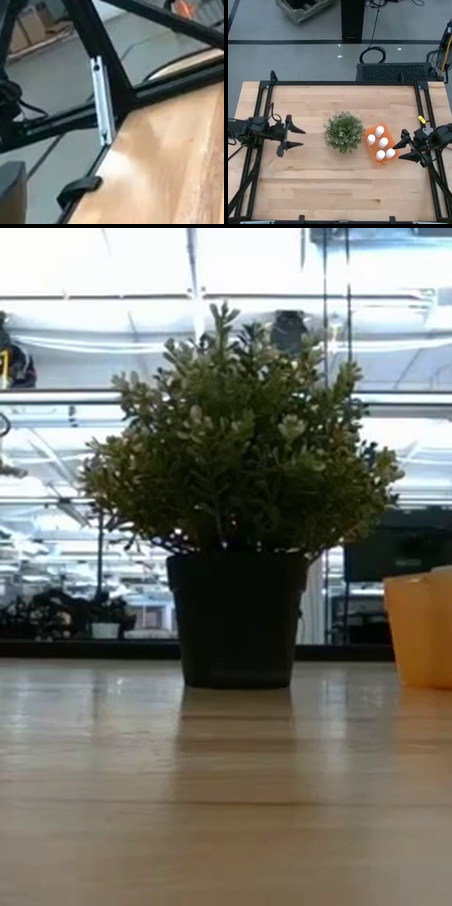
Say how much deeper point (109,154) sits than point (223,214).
25.7 cm
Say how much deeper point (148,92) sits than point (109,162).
15.7 cm
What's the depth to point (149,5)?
75.4 cm
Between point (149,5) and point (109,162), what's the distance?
25.7 cm
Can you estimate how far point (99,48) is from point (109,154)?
18.7 cm
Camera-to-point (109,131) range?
75.2 cm
